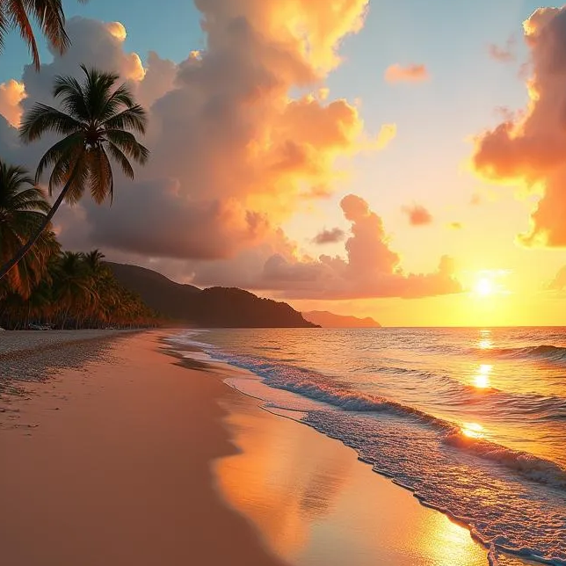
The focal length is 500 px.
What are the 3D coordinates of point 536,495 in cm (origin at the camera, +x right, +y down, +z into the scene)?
(379, 317, 743)

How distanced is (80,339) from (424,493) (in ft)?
139

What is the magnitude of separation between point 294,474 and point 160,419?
3.94 meters

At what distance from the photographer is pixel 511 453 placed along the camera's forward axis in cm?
930

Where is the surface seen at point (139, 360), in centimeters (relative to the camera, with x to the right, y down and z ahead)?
(-760, 410, 2639)

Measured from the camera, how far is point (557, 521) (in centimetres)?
635

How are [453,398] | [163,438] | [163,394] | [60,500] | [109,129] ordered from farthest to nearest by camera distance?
[109,129] → [453,398] → [163,394] → [163,438] → [60,500]

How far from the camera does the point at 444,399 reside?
18.0 meters

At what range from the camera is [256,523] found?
541 centimetres

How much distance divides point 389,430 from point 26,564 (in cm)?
947

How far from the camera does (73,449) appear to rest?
702 cm

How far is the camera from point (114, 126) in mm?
24566

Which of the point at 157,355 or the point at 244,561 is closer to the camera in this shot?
the point at 244,561

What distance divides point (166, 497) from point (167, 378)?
13737 mm

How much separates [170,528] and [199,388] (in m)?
12.3

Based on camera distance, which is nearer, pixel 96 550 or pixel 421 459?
pixel 96 550

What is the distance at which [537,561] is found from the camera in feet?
16.9

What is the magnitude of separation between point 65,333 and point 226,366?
3718 cm

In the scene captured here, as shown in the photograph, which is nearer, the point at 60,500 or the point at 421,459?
the point at 60,500

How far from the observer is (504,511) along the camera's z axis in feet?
21.7

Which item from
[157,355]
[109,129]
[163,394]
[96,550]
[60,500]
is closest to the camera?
[96,550]

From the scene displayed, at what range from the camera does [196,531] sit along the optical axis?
4861 millimetres

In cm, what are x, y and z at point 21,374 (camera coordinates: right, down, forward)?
(-747, 262, 1429)
